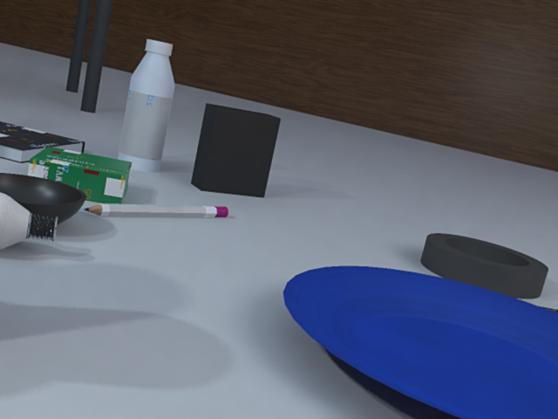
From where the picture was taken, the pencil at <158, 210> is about 568 mm away.
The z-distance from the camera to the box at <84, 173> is 569 mm.
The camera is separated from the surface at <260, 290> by 441 mm.
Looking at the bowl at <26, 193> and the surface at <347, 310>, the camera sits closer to the surface at <347, 310>.
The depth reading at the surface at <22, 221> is 396 mm.
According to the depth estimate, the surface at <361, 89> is 2860 mm from the camera.
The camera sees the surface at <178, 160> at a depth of 904 mm.
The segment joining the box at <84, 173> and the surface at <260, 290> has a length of 220 mm.
